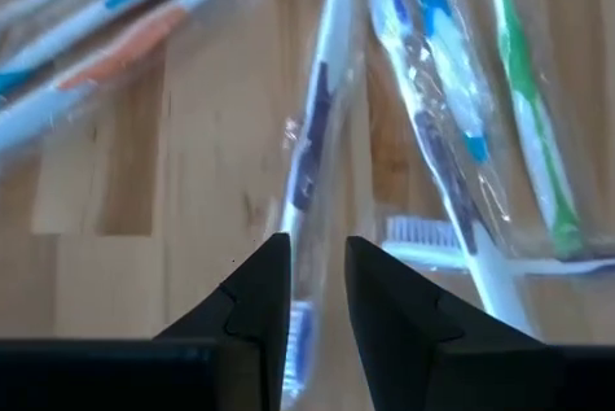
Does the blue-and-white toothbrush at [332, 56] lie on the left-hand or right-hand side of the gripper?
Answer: right
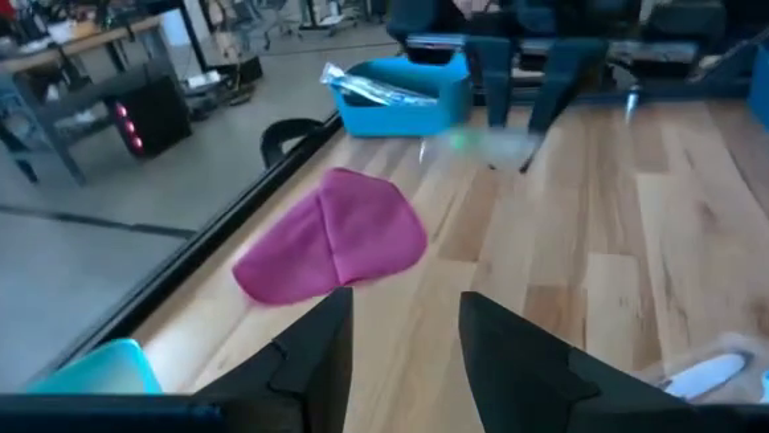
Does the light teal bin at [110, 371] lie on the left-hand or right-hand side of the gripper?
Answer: left
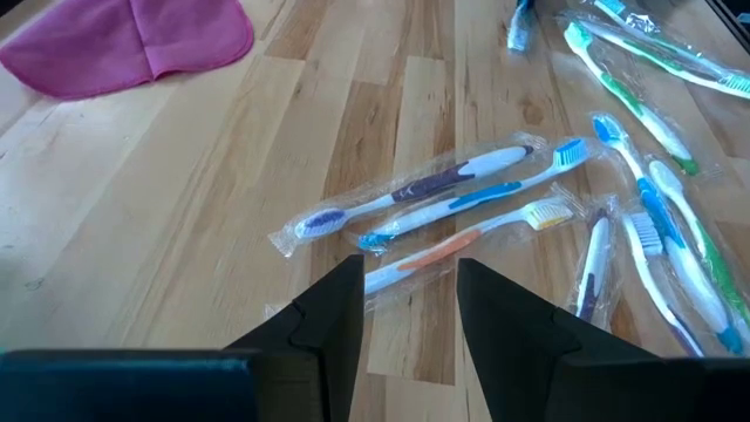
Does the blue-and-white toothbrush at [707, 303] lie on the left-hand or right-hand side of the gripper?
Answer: right
